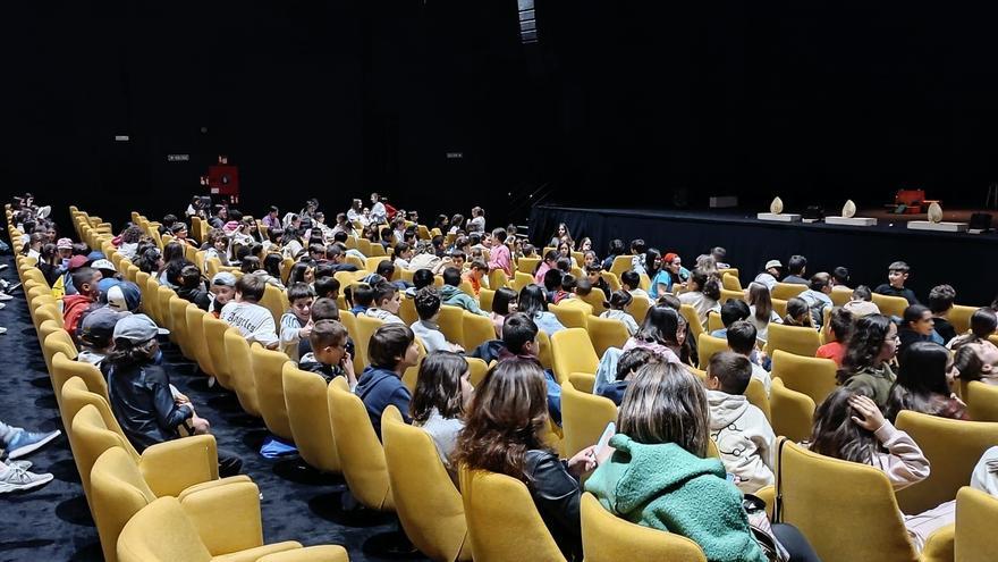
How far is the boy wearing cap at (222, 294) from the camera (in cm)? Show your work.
Edge pixels: (223, 271), (220, 317)
Actual span ≈ 35.8 cm
Span in the image = √((223 − 220)² + (317 − 271)²) = 46 px
Focal length ≈ 860 px
Depth = focal length × actual span / span in the image = 860 × 35.8 / 46 = 669.3 cm
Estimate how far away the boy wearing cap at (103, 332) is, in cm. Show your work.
Edge pixels: (108, 307), (87, 362)
Actual span ≈ 30.1 cm
Span in the image = √((108 − 87)² + (362 − 307)²) = 59 px
Depth = focal length × actual span / span in the image = 860 × 30.1 / 59 = 438.7 cm
